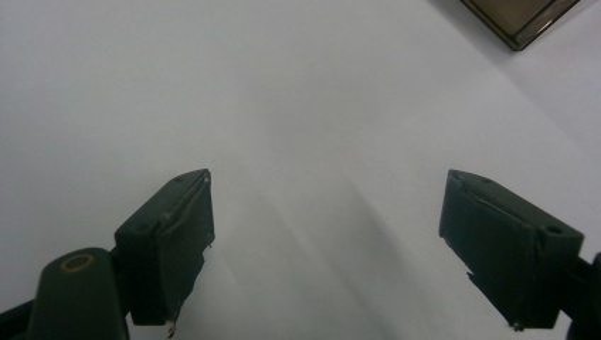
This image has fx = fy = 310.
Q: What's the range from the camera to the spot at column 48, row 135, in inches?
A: 4.7
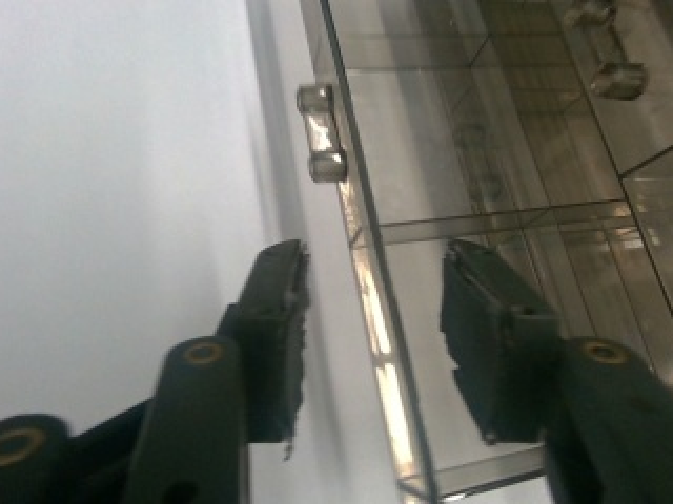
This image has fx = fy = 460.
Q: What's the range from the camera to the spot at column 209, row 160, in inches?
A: 7.3
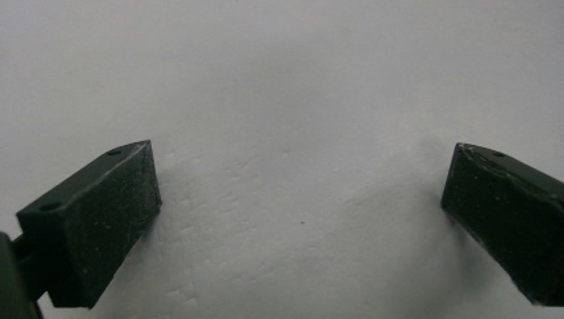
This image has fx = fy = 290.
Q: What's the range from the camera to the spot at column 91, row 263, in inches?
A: 2.6
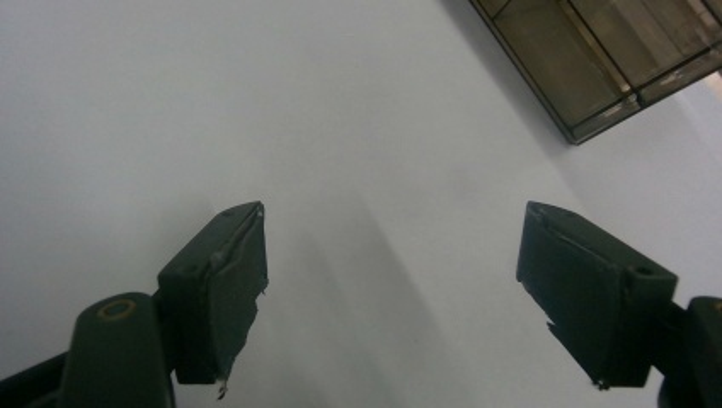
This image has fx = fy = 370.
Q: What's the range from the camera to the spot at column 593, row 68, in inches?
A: 6.9
